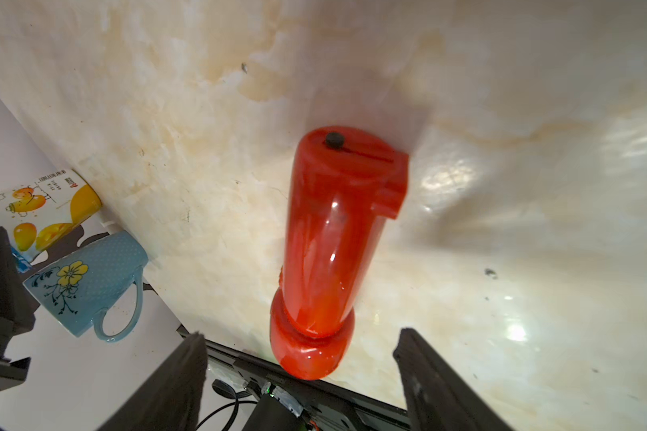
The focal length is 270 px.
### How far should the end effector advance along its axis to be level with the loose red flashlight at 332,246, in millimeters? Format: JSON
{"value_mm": 6}

